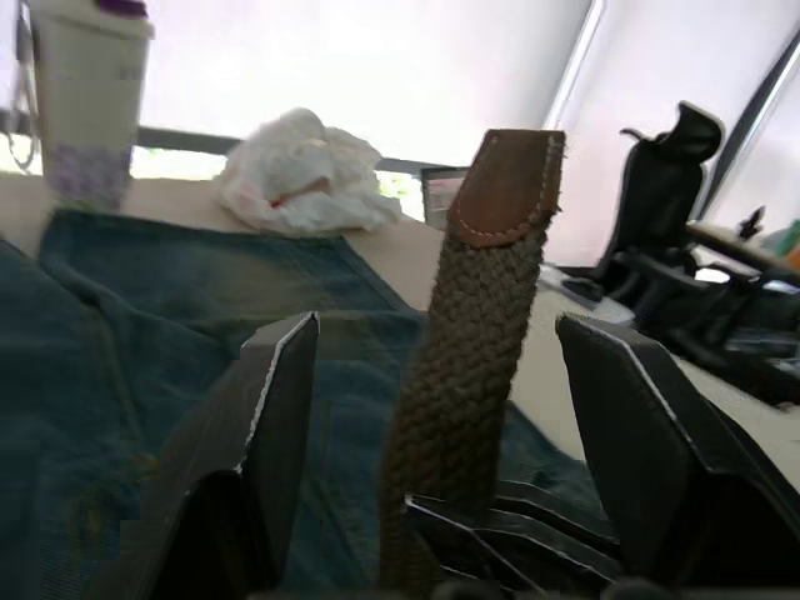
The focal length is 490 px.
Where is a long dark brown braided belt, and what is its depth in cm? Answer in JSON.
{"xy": [443, 450], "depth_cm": 11.0}
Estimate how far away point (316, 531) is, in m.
0.217
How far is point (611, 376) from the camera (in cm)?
7.8
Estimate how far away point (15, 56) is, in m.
0.367
